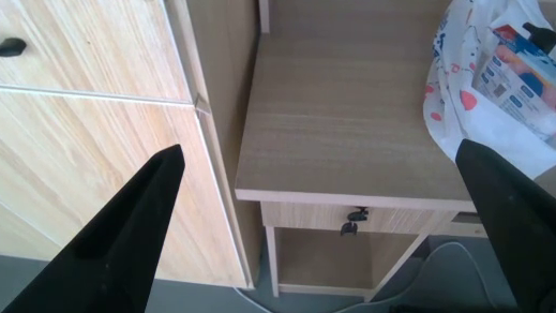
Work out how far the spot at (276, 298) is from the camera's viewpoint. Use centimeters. 105.3 cm
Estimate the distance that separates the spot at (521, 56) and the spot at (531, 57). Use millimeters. 13 mm
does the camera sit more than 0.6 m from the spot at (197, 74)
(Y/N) N
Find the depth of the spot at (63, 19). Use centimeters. 32.6 cm
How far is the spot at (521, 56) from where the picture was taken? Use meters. 0.411 m
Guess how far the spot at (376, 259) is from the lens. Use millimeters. 928 mm
